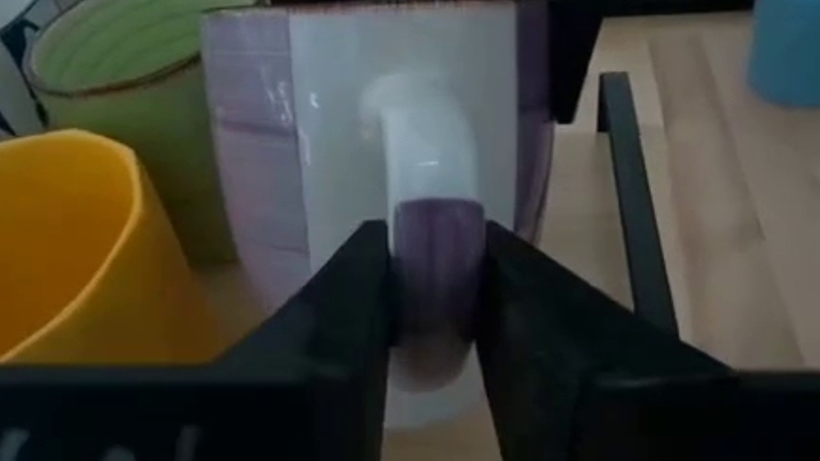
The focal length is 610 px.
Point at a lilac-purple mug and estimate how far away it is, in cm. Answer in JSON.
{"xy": [380, 98], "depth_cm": 11.1}
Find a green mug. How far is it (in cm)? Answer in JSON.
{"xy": [111, 57], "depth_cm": 23.0}
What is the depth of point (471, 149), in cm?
10.0
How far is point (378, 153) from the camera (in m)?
0.115
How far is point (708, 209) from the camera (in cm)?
41.5
